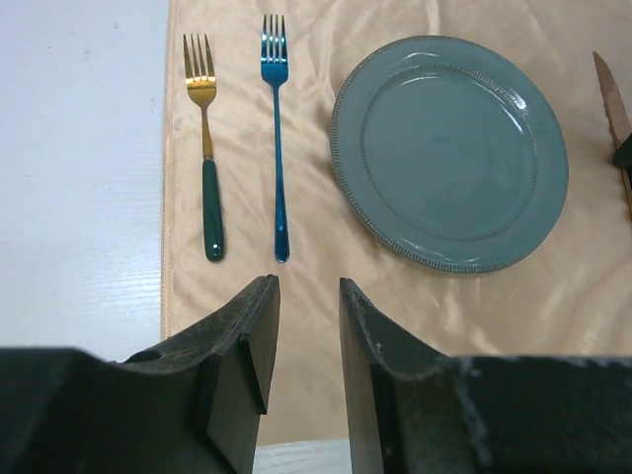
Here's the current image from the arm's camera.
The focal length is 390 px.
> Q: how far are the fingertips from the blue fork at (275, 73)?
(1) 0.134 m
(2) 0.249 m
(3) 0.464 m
(2)
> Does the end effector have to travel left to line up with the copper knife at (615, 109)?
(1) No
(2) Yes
(1)
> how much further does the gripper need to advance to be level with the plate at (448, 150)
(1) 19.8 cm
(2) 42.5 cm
(1)
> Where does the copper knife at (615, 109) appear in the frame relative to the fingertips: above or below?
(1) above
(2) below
(1)
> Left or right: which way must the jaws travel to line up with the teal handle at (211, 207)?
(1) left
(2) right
(1)
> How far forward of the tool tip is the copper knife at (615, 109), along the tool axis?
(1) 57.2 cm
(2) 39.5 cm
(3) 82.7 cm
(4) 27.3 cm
(4)
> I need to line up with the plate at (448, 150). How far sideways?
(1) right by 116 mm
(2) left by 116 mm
(1)
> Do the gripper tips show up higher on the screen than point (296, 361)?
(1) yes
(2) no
(1)
